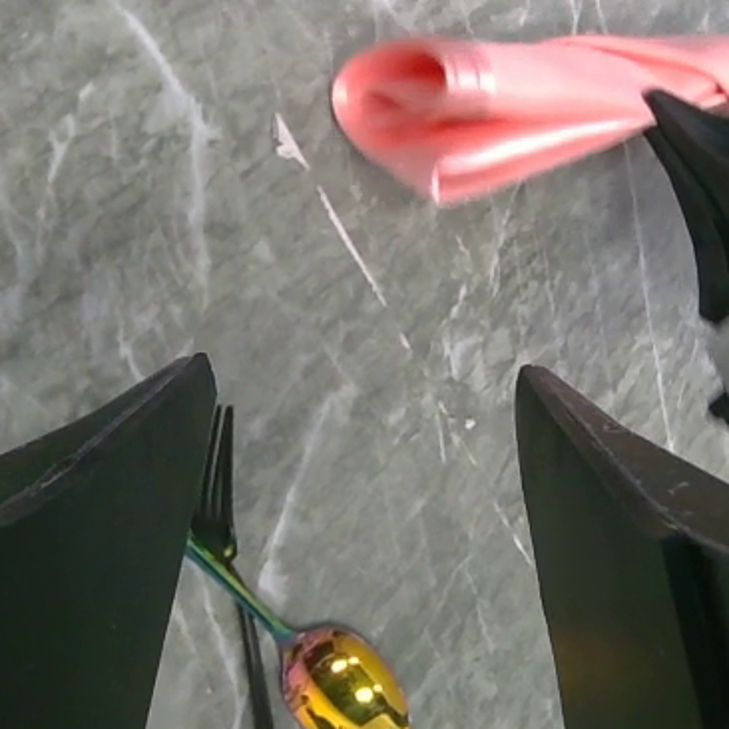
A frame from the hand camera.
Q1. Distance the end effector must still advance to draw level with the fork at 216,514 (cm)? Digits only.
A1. 4.8

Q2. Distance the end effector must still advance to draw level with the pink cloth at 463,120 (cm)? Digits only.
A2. 18.0

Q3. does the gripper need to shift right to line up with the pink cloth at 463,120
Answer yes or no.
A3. yes

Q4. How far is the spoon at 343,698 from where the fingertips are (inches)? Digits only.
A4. 9.1

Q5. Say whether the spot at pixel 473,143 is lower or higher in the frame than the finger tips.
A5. higher

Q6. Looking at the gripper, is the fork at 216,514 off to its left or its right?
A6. left

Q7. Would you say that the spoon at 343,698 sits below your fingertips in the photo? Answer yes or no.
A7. yes

